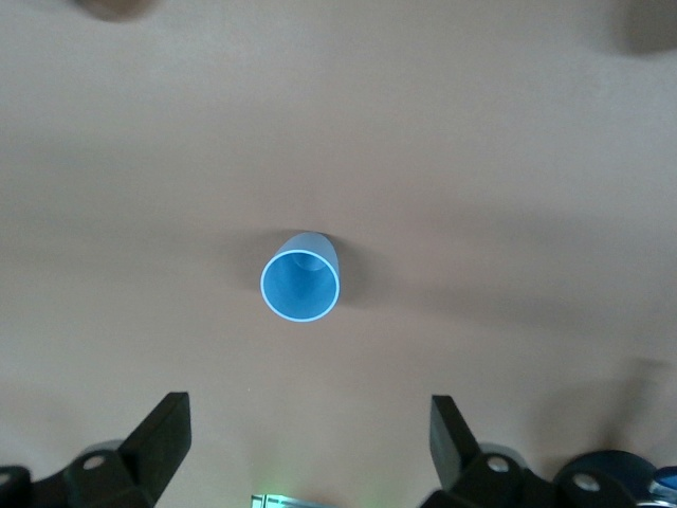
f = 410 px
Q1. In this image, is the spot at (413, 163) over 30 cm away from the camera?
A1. Yes

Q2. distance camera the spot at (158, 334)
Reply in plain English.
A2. The depth of the spot at (158, 334) is 56.7 cm.

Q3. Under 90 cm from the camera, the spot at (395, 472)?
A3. Yes

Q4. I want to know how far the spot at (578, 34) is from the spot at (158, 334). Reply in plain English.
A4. distance from the spot at (578, 34) to the spot at (158, 334) is roughly 61.4 cm

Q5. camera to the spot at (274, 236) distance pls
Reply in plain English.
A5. The spot at (274, 236) appears at a camera distance of 50.4 cm.

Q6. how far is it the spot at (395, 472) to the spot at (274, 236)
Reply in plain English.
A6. Measured in 3D, the distance from the spot at (395, 472) to the spot at (274, 236) is 40.6 cm.

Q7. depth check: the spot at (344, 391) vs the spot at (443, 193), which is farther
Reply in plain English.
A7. Seen from the camera, of the spot at (344, 391) and the spot at (443, 193) the further one is the spot at (344, 391).

